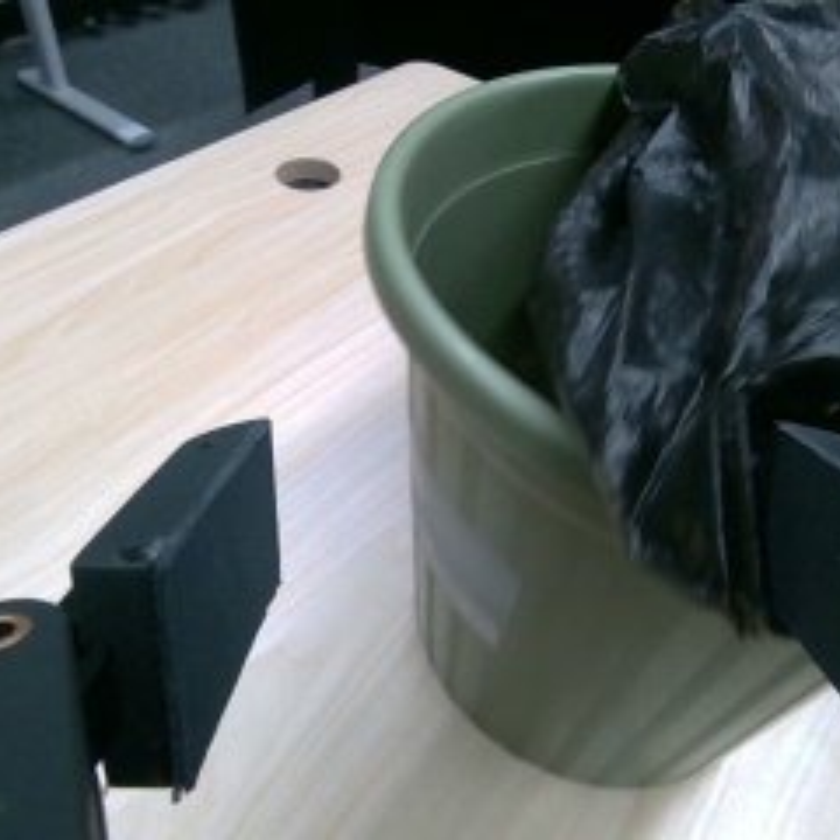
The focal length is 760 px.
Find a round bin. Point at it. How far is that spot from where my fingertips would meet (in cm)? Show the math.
Where the fingertips would meet: pixel (516, 470), depth ≈ 11.4 cm
Round bin: pixel (607, 677), depth ≈ 21.9 cm
Forward = object depth - fingertip depth = 21.9 - 11.4 = 10.5 cm
Right of the fingertips ≈ 3.5 cm
Down from the fingertips ≈ 6.7 cm
Distance = sqrt(forward^2 + right^2 + down^2) = sqrt(10.5^2 + 3.5^2 + 6.7^2) = 12.9 cm
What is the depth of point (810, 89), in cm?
16.6
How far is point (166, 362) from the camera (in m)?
0.428
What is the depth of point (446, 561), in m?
0.235
